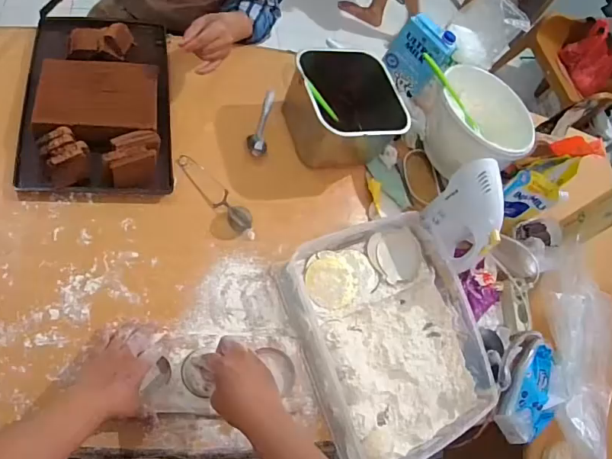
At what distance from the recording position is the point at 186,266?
2.151 ft

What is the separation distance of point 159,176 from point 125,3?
50.4 centimetres

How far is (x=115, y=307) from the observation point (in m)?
0.592

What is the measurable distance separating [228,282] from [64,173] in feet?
0.942

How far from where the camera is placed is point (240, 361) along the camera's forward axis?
1.678 ft

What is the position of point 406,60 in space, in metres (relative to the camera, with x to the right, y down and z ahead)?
(0.211, -0.315, 0.856)

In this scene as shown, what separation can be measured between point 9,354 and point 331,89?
681 millimetres

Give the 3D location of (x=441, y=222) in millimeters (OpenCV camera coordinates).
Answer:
(231, -12, 771)

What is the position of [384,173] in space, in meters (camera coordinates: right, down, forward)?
(0.147, -0.099, 0.853)

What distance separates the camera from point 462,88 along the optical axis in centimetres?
92.2

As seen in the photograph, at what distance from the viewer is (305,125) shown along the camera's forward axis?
0.829 metres

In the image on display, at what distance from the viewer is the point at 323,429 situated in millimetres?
646

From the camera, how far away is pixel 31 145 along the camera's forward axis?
0.595m

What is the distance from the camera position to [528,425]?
73.9cm

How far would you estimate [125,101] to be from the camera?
0.651m

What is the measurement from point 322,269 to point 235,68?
406mm

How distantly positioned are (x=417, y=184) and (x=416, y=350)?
31.5cm
